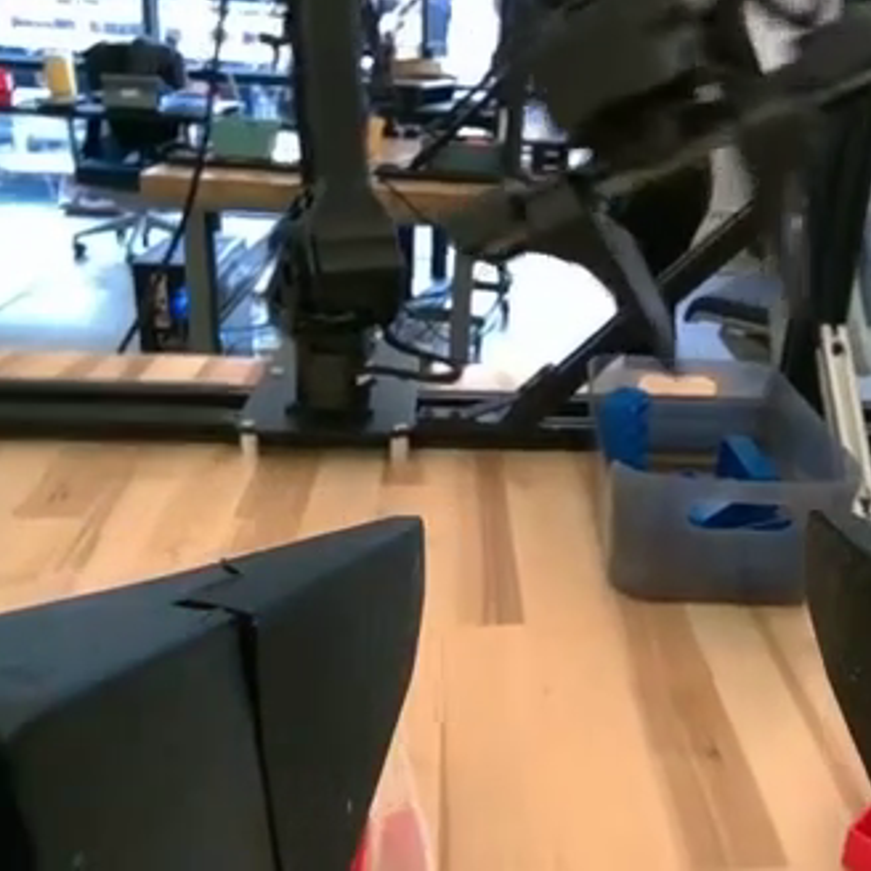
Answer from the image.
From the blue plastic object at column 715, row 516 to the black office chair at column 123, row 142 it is 3606 millimetres.
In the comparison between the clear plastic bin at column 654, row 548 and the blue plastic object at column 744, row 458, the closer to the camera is the clear plastic bin.
